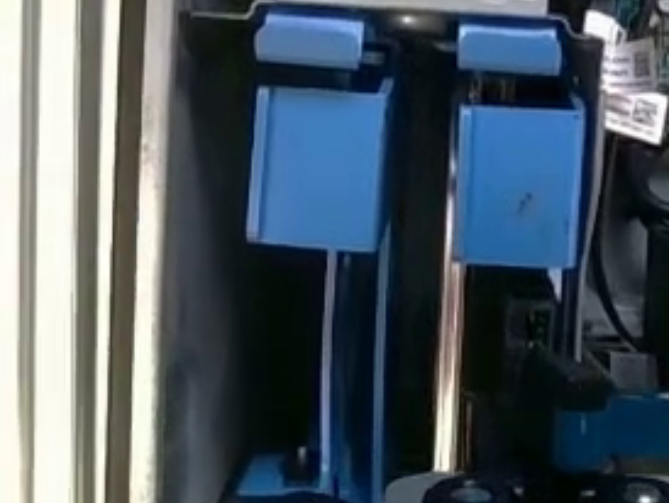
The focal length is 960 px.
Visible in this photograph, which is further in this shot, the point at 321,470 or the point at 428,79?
the point at 321,470

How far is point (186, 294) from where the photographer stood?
173 mm

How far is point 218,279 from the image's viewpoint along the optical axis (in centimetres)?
18.9

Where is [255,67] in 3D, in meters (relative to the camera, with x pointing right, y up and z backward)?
(-0.013, 0.032, -0.166)

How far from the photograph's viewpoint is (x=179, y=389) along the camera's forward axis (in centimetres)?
17.7

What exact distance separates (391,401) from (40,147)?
180 mm

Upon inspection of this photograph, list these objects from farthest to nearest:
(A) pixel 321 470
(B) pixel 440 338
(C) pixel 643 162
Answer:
(C) pixel 643 162, (A) pixel 321 470, (B) pixel 440 338

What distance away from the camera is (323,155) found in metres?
0.160

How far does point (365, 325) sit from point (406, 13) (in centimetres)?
7.2

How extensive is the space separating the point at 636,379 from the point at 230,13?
12.6 centimetres

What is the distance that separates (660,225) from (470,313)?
5.16 inches

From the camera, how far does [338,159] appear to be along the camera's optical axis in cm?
15.9

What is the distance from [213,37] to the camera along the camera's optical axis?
160mm

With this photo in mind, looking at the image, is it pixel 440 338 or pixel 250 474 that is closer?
pixel 440 338

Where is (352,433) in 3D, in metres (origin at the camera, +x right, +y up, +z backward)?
(0.004, -0.037, -0.206)

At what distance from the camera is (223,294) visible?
19.6 cm

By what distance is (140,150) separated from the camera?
15.0 cm

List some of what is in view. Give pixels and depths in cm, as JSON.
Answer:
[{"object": "disk", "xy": [526, 169], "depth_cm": 15.6}]
